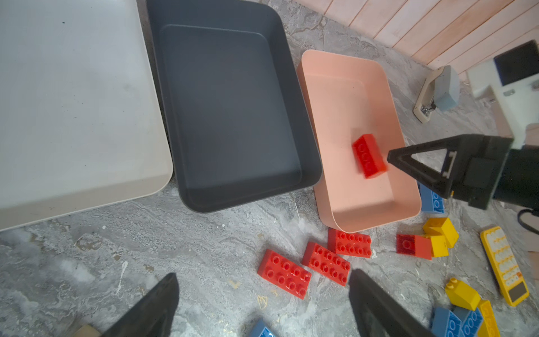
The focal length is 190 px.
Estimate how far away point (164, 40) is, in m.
0.265
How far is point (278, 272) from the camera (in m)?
0.236
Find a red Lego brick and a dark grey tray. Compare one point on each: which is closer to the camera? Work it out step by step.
Red Lego brick: at (281, 271), depth: about 23.7 cm
Dark grey tray: at (246, 156), depth: about 26.9 cm
Compare the depths: 23.7 < 26.9
Closer: red Lego brick
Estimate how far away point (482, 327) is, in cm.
34.1
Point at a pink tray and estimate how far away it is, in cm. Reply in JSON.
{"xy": [345, 87], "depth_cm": 36.9}
